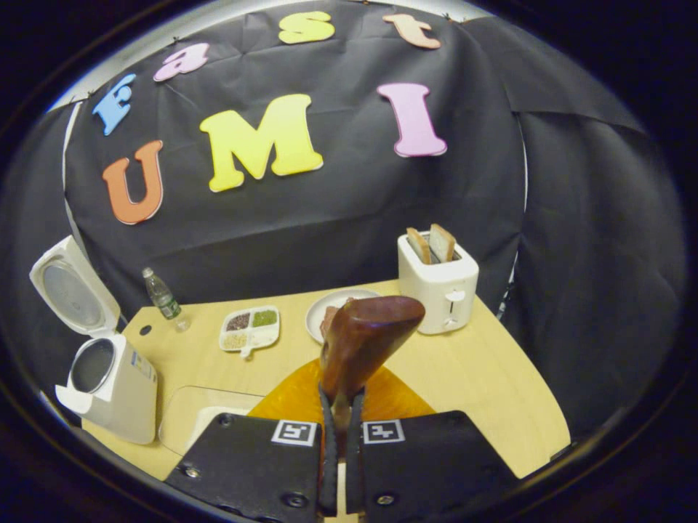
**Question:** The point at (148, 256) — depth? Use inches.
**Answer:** Approximately 23.8 in.

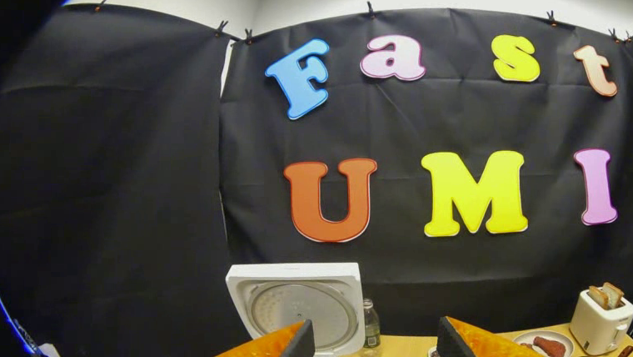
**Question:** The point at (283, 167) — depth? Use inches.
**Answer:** Approximately 35.1 in.

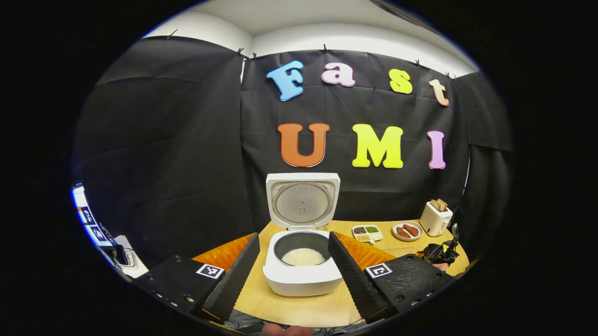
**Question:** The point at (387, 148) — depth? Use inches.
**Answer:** Approximately 29.6 in.

